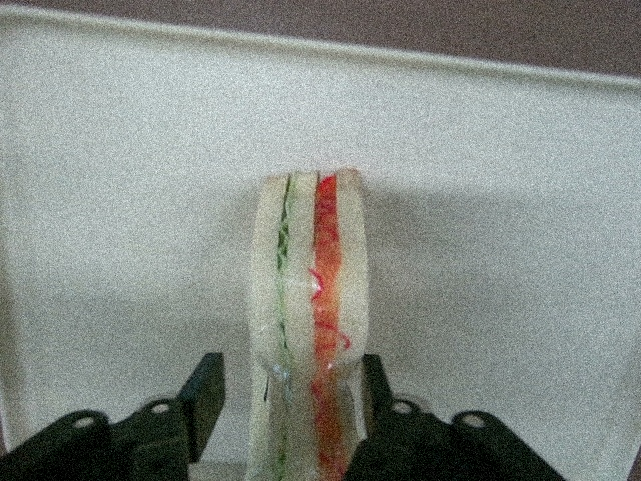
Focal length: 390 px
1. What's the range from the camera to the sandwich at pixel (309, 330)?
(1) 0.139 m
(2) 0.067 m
1
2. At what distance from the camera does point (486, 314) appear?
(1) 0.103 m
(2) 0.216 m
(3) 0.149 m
2
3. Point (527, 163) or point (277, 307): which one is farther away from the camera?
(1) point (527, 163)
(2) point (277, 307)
1
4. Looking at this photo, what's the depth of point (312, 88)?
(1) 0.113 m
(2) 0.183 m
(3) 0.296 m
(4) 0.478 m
2
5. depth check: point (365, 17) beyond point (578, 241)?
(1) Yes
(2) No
2
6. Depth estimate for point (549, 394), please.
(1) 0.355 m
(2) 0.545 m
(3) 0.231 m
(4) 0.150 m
3
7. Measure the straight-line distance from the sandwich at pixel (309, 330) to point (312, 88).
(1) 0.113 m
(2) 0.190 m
1
